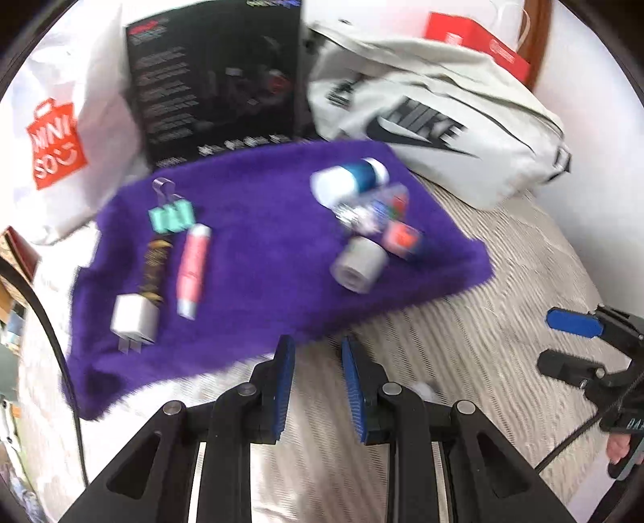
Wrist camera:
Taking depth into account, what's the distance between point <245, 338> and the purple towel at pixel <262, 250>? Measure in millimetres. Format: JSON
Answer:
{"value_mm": 94}
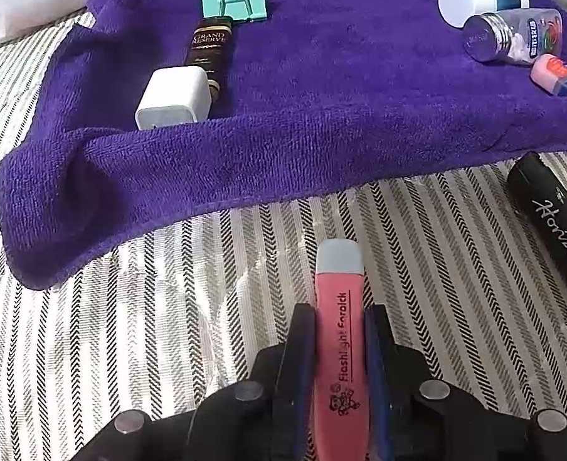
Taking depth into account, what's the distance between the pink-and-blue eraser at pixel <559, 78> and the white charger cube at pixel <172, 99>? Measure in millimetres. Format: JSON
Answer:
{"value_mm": 218}
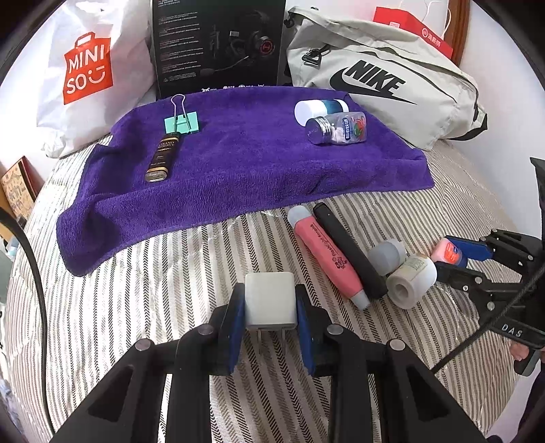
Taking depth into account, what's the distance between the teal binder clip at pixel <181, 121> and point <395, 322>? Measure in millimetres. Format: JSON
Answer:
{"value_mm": 294}
